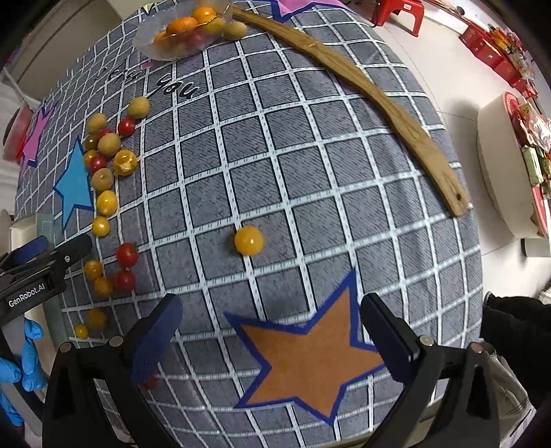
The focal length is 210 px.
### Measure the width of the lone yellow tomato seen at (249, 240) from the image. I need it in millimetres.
22 mm.

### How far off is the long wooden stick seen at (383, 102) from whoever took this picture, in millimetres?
146 mm.

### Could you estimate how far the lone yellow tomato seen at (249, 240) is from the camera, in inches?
5.8 in.

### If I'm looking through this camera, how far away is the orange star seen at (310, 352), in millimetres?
153 mm.

